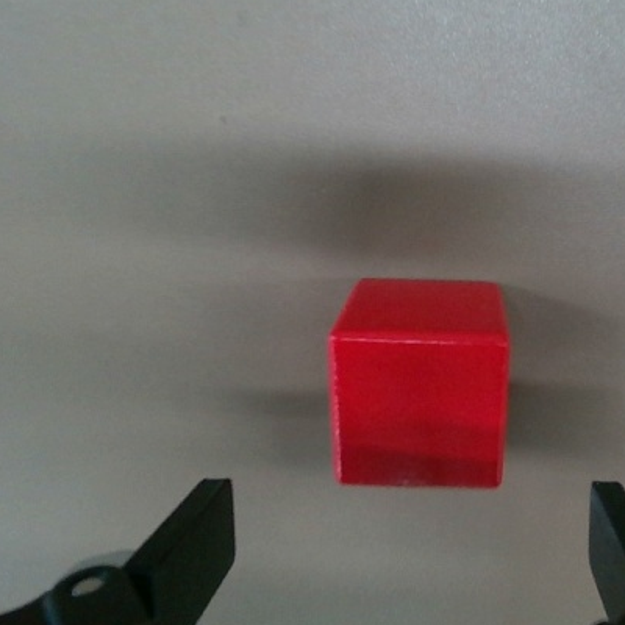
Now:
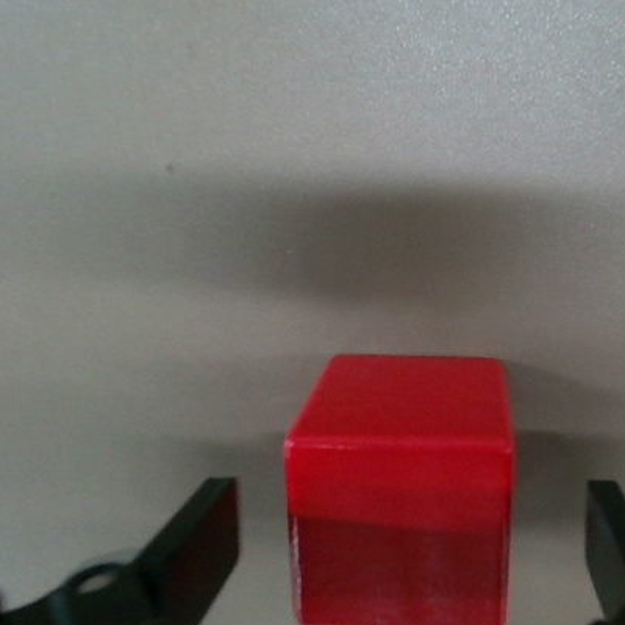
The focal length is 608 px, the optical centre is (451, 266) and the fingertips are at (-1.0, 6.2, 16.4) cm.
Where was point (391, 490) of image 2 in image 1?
[413, 374]
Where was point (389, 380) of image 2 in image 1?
[410, 296]
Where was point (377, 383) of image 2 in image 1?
[399, 298]
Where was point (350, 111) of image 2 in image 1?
[376, 72]
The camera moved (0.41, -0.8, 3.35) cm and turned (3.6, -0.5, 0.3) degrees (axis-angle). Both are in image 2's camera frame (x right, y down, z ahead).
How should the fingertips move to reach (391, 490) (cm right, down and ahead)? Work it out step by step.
Match in image 1: (413, 374)
Lens distortion: small
With the camera's turn undone = (413, 374) rotated by (-3.6, 0.5, -0.3) degrees = (419, 414)
Disparity in y = 414 − 490 = -76 px
Pixels from centre = 414 − 266 = 148 px
Depth = (focal length × move down − pixels from centre × move ahead) / disparity = (608 × (-0.8) − 148 × 3.35) / (-76) = (-486.4 − 495.8) / (-76) = -982.2 / (-76) = 12.9 cm
Right of the camera = (x − centre x) × depth / focal length = (391 − 451) × 12.9 / 608 = -1.3 cm
Down from the camera = (y − centre y) × depth / focal length = (490 − 266) × 12.9 / 608 = 4.8 cm
From the fingertips = (right, down, depth) − fingertips = (-1.3, 4.8, 12.9) − (-1.0, 6.2, 16.4) = (-0.3, -1.4, -3.5) cm
Would closing now pinch that exact spot? maybe
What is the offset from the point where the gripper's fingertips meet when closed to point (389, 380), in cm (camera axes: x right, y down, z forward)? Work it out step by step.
Match in image 1: (410, 296)
Lens distortion: small
With the camera's turn undone = (410, 296) rotated by (-3.6, 0.5, -0.3) degrees = (415, 335)
Disparity in y = 335 − 380 = -45 px
Pixels from centre = 335 − 266 = 69 px
Depth = (focal length × move down − pixels from centre × move ahead) / disparity = (608 × (-0.8) − 69 × 3.35) / (-45) = (-486.4 − 231.15) / (-45) = -717.55 / (-45) = 15.9 cm
Right of the camera = (x − centre x) × depth / focal length = (389 − 451) × 15.9 / 608 = -1.6 cm
Down from the camera = (y − centre y) × depth / focal length = (380 − 266) × 15.9 / 608 = 3.0 cm
From the fingertips = (right, down, depth) − fingertips = (-1.6, 3.0, 15.9) − (-1.0, 6.2, 16.4) = (-0.6, -3.2, -0.5) cm
Would closing now pinch that exact spot? no
